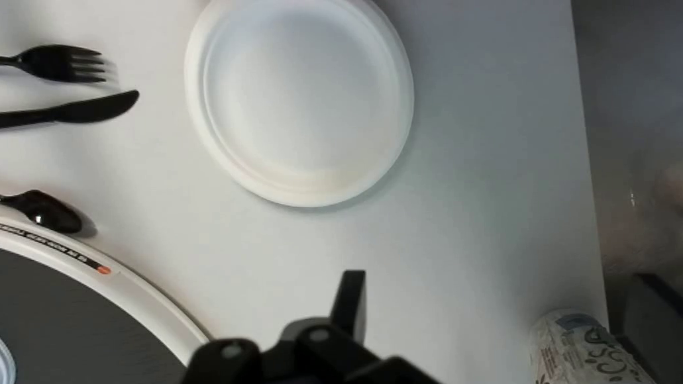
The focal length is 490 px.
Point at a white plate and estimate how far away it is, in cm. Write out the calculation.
Position in the image: (298, 73)
Opposite edges: (188, 103), (413, 103)
Apparent size = 413 - 188 = 225 px
Actual size ≈ 15.3 cm
Distance from the camera = focal length × actual size / apparent size = 490 × 15.3 / 225 = 33.3 cm
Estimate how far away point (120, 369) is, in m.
0.41
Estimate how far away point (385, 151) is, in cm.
34.3
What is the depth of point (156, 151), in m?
0.36
